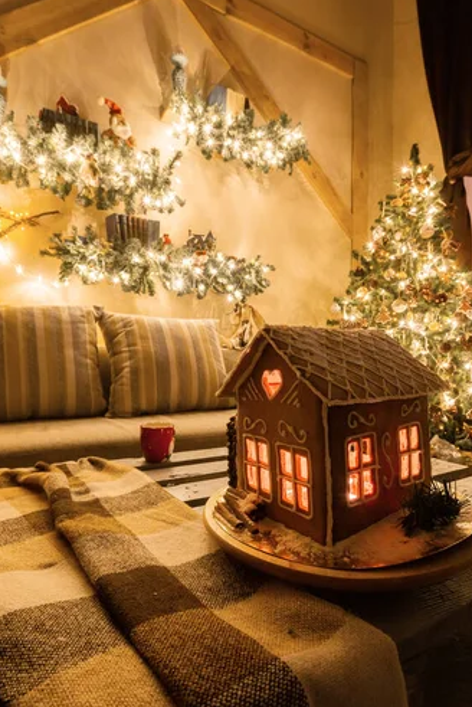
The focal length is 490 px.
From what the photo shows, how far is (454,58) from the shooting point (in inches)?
121

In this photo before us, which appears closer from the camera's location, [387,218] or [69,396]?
[69,396]

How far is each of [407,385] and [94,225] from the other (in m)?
2.24

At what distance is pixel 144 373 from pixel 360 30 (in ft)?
10.8

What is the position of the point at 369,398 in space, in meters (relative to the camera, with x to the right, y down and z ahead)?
(0.18, 0.06, 0.64)

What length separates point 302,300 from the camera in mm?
3379

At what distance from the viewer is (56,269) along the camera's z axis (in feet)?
8.23

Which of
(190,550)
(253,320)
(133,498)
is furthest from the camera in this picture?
(253,320)

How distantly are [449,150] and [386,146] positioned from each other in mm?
759

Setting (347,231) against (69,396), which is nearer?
(69,396)

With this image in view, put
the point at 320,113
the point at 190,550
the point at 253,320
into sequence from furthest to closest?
the point at 320,113 → the point at 253,320 → the point at 190,550

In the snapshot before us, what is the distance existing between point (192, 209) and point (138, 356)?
1240 mm

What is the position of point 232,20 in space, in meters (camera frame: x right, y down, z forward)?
(-0.02, -2.06, 3.11)

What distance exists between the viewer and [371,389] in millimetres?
650

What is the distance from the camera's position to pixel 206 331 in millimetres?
2309

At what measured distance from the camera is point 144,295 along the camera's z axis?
9.04ft

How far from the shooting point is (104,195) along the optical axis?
2.49 meters

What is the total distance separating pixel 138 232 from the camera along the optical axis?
102 inches

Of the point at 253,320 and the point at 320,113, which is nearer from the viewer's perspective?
the point at 253,320

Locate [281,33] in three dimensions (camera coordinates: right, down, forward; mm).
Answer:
(302, -2104, 3291)

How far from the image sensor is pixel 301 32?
3389 millimetres

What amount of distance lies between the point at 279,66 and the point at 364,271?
155 centimetres

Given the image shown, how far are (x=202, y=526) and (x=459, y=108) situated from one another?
3.26m
